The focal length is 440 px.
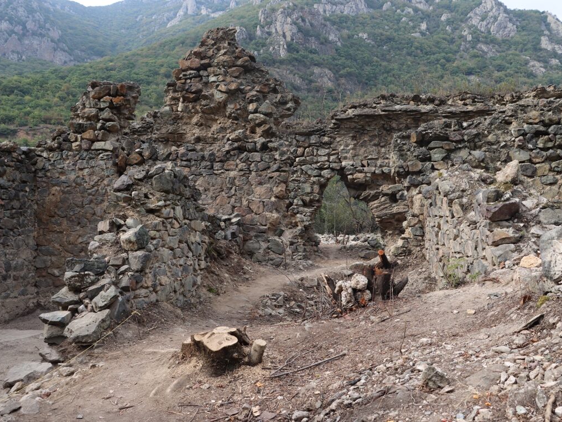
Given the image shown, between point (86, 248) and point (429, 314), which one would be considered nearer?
point (429, 314)

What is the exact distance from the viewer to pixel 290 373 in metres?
3.28

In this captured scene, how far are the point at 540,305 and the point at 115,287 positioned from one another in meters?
3.95

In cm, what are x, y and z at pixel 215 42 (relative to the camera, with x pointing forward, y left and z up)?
(1206, 178, 456)

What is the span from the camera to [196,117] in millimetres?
12014

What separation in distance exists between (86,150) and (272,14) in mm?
43507

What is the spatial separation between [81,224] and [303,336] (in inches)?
235

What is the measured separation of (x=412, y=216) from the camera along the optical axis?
28.3 feet

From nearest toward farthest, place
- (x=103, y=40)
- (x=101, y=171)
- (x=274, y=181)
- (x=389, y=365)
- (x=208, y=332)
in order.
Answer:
(x=389, y=365), (x=208, y=332), (x=101, y=171), (x=274, y=181), (x=103, y=40)

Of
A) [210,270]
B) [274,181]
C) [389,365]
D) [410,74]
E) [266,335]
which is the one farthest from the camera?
[410,74]

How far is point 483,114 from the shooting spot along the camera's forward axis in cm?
1236

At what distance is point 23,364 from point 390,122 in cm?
1054

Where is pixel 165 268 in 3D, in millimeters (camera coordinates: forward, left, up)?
(5692, 1479, -735)

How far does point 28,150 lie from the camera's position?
8301mm

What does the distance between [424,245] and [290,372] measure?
5.76 meters

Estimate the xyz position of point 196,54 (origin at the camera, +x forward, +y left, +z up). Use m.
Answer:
(12.09, 2.30, 4.25)

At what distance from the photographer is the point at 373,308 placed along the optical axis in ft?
16.1

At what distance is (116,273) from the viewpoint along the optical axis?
195 inches

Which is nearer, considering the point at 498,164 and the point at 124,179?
the point at 124,179

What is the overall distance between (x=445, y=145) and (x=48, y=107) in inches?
985

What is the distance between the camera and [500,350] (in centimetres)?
259

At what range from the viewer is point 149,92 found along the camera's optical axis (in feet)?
93.5

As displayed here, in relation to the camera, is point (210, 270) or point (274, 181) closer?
point (210, 270)
